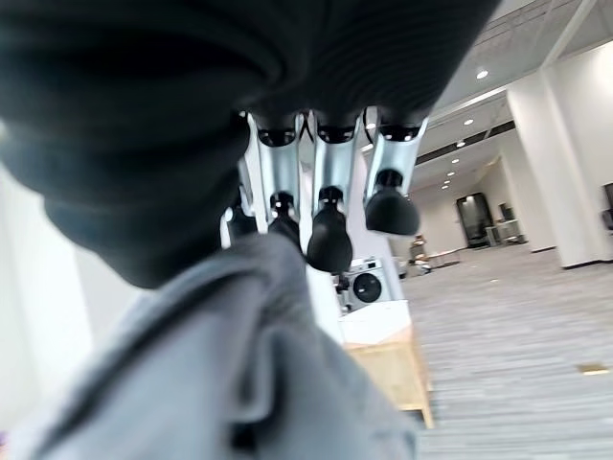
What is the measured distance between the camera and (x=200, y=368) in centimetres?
6.2

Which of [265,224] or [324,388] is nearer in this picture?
[324,388]

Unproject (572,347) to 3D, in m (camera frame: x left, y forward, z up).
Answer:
(-1.321, 1.417, -0.484)

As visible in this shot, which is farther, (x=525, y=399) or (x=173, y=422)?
(x=525, y=399)

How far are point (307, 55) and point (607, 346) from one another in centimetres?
194.4

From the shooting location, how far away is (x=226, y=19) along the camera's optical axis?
0.051m

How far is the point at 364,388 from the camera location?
2.74 inches

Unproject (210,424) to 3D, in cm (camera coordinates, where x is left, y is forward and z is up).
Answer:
(1.8, 6.7, -3.9)

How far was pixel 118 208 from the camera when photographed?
0.065 metres

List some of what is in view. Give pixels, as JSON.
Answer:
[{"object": "grey garment", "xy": [220, 382]}]

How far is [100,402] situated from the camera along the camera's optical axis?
6.4cm

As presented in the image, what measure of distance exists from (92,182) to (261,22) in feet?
0.145

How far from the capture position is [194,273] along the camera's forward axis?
7.3cm

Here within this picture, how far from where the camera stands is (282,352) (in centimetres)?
6.6

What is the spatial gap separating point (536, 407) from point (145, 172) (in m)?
1.510

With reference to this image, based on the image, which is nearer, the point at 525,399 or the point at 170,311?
the point at 170,311

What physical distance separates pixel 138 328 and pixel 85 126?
0.041 m

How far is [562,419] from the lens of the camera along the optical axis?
100.1cm
